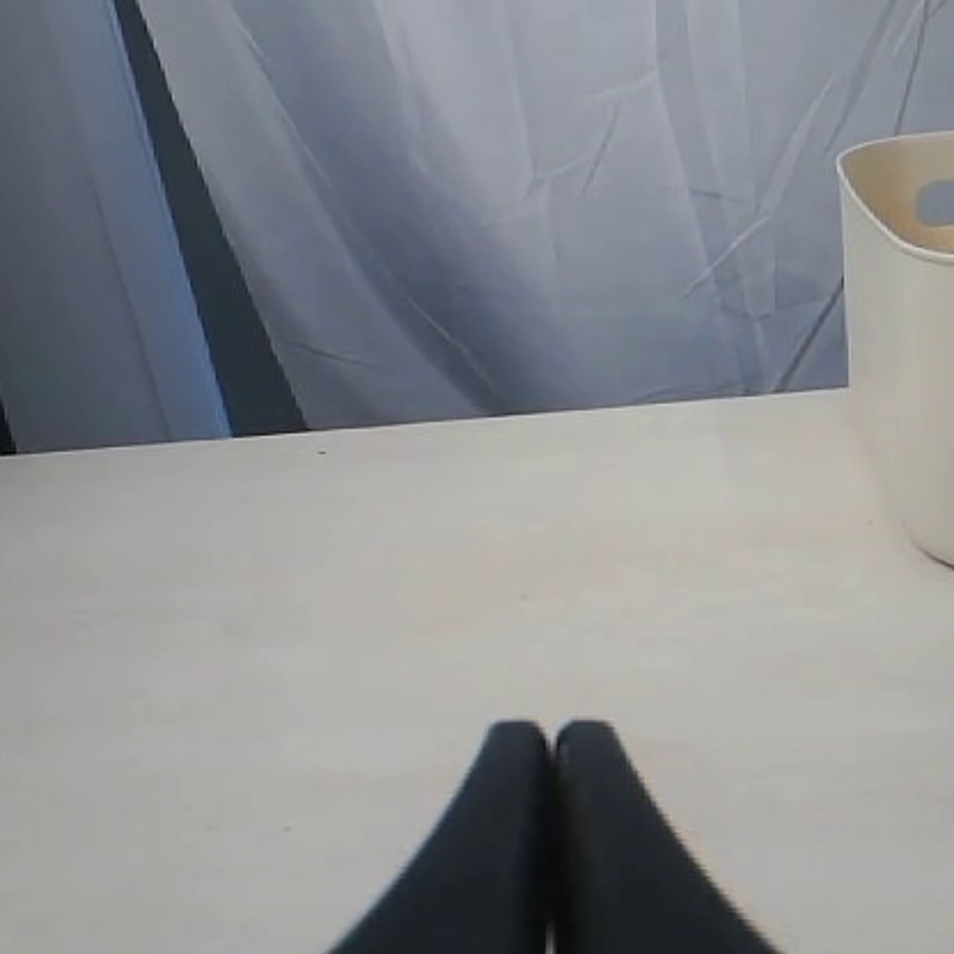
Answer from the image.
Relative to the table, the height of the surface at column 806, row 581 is 0.000 m.
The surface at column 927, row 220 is 0.097 m above the table.
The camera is 0.281 m above the table.
